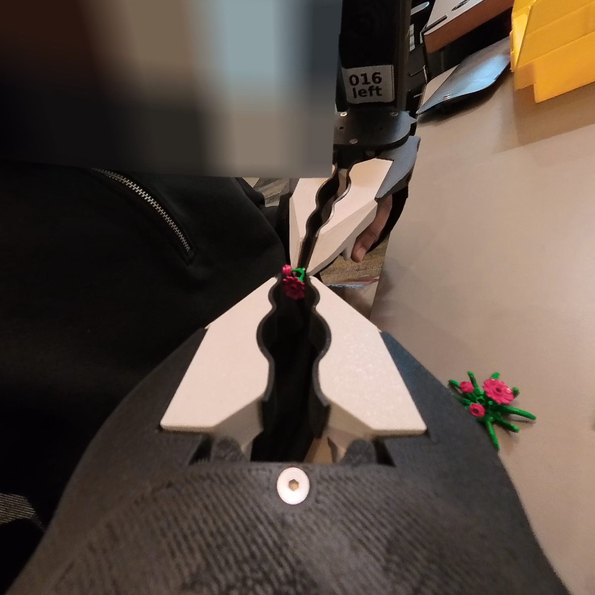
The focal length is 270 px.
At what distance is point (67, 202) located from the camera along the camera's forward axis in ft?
0.598

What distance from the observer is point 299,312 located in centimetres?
27.6

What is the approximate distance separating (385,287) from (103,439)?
10.15 inches

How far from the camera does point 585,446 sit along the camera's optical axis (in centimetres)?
13.7

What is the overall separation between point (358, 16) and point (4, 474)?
360mm

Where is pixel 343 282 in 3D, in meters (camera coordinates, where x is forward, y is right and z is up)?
(0.329, 0.057, 0.017)

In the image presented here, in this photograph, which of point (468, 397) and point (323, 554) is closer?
point (323, 554)

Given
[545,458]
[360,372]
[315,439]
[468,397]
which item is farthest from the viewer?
[315,439]

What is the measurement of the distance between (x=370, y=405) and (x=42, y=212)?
0.752ft

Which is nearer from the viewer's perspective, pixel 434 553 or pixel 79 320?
pixel 434 553

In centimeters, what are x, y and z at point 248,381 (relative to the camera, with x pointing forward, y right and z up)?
(7.4, -1.4, -2.4)

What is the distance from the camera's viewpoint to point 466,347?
19.7cm

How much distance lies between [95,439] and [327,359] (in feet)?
0.202

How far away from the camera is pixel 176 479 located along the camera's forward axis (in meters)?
0.050

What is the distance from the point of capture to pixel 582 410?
145mm

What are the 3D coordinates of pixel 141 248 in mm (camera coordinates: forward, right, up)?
(213, -125, 39)

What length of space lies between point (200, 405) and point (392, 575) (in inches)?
1.98

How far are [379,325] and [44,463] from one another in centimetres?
26.9

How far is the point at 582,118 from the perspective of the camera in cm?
27.5

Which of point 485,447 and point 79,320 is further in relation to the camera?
point 79,320

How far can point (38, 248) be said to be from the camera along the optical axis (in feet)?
0.561

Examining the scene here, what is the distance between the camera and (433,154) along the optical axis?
380 millimetres

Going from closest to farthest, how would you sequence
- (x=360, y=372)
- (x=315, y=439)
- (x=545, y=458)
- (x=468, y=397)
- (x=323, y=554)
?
(x=323, y=554), (x=360, y=372), (x=545, y=458), (x=468, y=397), (x=315, y=439)
